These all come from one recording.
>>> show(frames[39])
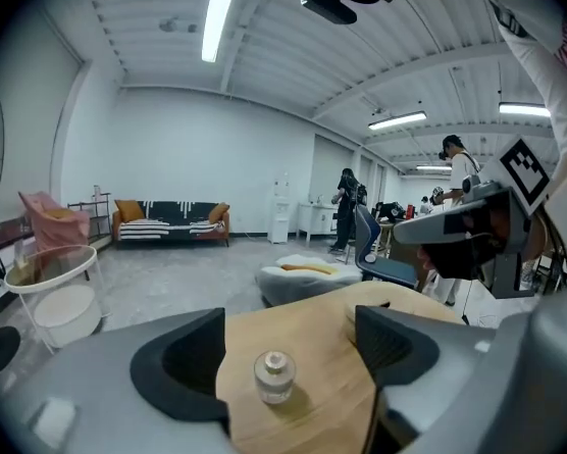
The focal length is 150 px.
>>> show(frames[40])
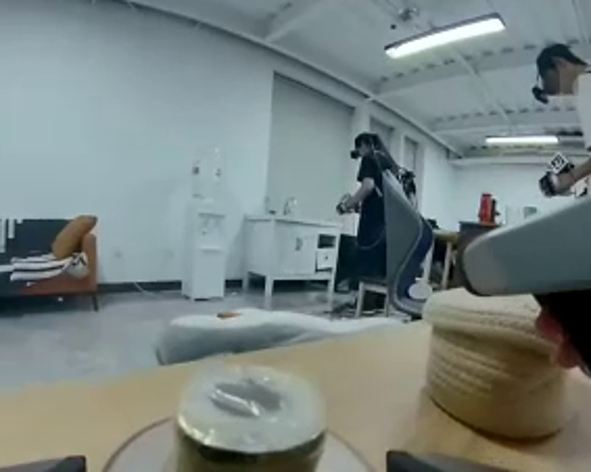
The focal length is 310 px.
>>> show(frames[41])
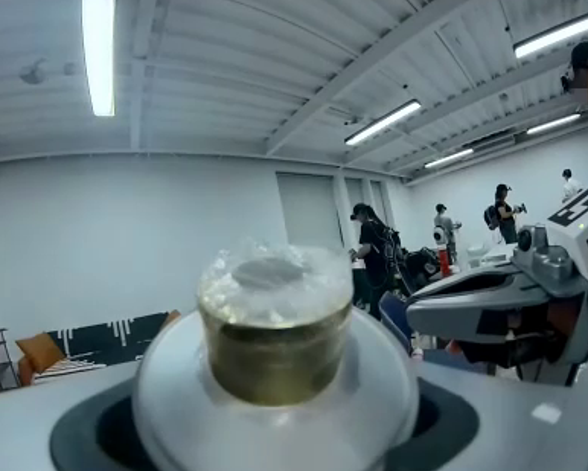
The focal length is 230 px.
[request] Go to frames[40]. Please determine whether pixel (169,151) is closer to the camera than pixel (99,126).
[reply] No
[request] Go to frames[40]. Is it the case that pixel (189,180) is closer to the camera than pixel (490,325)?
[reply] No
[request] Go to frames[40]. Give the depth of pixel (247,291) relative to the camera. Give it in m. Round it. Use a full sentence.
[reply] The camera sees pixel (247,291) at a depth of 3.3 m.
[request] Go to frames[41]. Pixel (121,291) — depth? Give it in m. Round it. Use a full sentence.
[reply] Pixel (121,291) sits 2.2 m from the camera.
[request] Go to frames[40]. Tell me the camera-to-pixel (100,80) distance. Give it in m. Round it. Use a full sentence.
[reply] Looking through the camera, pixel (100,80) is about 2.5 m away.
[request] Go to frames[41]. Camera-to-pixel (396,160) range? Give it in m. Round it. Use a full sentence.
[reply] In camera coordinates, pixel (396,160) has a depth of 5.5 m.
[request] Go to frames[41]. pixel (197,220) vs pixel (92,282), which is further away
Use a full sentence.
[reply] Comparing pixel (197,220) with pixel (92,282), the object at greater depth is pixel (197,220).
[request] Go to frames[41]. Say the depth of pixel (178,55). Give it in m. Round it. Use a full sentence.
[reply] Relative to the camera, pixel (178,55) sits at a depth of 1.6 m.
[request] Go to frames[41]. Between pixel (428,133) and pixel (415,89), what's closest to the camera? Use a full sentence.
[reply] Looking at pixel (428,133) and pixel (415,89), the camera sits closer to pixel (415,89).
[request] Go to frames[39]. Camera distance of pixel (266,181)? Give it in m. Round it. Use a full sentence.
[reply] The distance from the camera to pixel (266,181) is 3.1 m.
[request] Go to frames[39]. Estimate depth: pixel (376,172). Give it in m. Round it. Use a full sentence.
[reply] From the lens, pixel (376,172) is about 4.7 m away.
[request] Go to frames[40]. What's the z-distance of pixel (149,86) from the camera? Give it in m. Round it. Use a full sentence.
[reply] The z-distance from the camera to pixel (149,86) is 2.8 m.
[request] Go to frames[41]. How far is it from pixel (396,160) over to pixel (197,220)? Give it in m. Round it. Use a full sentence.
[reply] Going straight from pixel (396,160) to pixel (197,220) covers 5.0 m.
